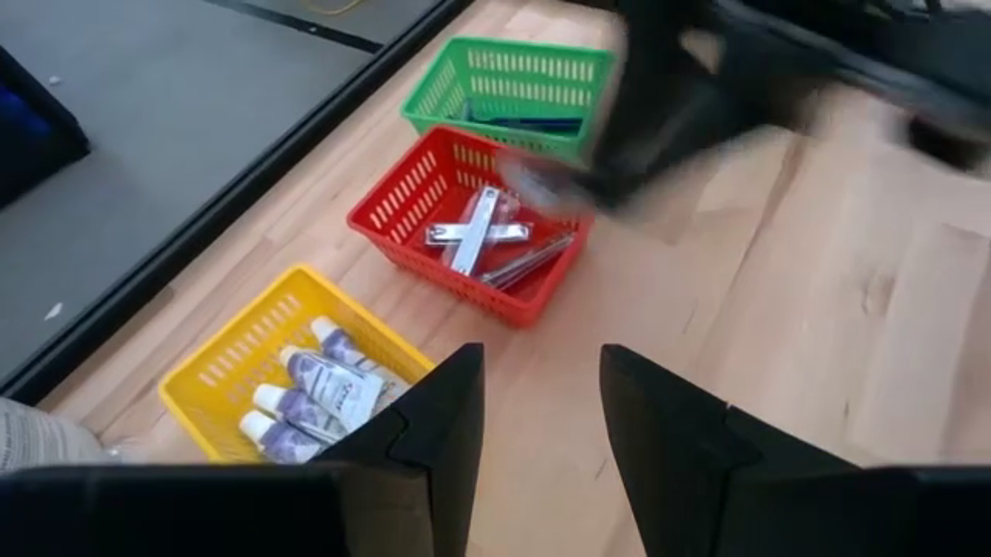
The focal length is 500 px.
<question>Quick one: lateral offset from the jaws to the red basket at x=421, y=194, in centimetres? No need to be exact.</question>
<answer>left 7 centimetres</answer>
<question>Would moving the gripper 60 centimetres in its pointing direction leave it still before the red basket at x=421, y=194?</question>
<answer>no</answer>
